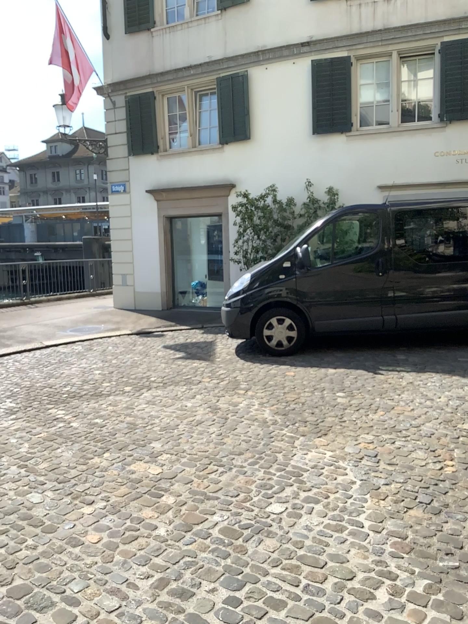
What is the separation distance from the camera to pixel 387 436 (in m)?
3.85

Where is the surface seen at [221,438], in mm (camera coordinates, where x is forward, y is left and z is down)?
(3947, 100, 973)

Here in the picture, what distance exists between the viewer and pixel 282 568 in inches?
92.4

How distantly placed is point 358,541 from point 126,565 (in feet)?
3.63

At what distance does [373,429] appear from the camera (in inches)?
158

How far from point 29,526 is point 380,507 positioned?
1.91 metres

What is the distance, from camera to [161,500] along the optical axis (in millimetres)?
3043

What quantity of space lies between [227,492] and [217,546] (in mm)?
560

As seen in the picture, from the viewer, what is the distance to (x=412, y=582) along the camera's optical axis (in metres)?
2.21

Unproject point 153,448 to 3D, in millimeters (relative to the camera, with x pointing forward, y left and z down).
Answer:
(3832, 598, 1016)

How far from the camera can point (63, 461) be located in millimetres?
3703

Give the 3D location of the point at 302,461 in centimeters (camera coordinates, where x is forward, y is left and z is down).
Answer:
(349, -45, 101)

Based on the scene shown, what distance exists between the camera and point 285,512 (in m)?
2.83

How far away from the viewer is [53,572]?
7.86ft

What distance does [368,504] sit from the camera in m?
2.87
